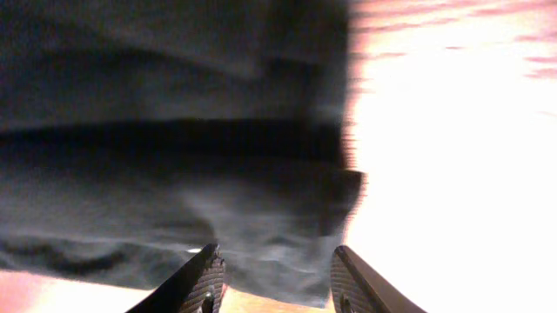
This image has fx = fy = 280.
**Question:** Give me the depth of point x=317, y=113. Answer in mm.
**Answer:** 78 mm

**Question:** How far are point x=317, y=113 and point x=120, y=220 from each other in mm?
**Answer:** 86 mm

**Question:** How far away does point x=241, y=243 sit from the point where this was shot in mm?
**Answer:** 112 mm

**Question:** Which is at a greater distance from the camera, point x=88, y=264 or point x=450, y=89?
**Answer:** point x=88, y=264

